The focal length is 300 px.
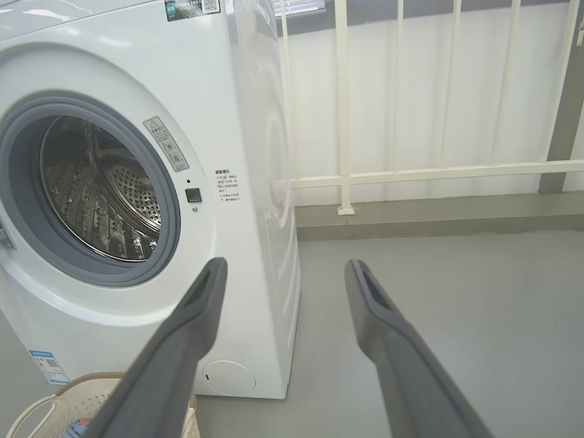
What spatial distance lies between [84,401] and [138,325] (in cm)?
18.1

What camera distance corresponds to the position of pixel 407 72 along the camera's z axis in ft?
3.682

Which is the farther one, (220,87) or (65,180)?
(65,180)

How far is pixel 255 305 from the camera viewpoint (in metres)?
0.494

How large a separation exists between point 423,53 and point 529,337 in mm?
954

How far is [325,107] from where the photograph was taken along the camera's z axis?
46.41 inches

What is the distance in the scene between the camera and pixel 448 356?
2.239 feet

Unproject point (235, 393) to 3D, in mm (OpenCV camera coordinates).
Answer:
(-115, 353, 595)

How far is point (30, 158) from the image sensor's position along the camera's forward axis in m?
0.489

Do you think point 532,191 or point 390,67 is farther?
point 532,191

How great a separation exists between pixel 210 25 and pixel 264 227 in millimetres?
274

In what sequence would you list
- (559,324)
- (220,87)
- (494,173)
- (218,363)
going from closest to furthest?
(220,87), (218,363), (559,324), (494,173)

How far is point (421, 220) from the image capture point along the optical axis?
4.046ft

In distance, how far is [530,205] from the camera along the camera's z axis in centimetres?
122.0

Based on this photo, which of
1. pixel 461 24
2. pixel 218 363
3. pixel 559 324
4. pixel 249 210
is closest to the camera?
pixel 249 210

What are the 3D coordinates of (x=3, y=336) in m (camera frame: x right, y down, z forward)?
(-0.915, 0.372, 0.869)

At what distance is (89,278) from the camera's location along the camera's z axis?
53.2 centimetres

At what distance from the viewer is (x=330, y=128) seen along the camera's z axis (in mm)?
1207

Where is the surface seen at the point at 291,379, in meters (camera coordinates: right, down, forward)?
(-0.003, 0.354, 0.659)

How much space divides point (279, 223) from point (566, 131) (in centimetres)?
119.6

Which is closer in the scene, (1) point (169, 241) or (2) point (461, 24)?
(1) point (169, 241)

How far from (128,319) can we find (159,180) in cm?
30.0

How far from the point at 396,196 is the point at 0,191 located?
4.371 feet
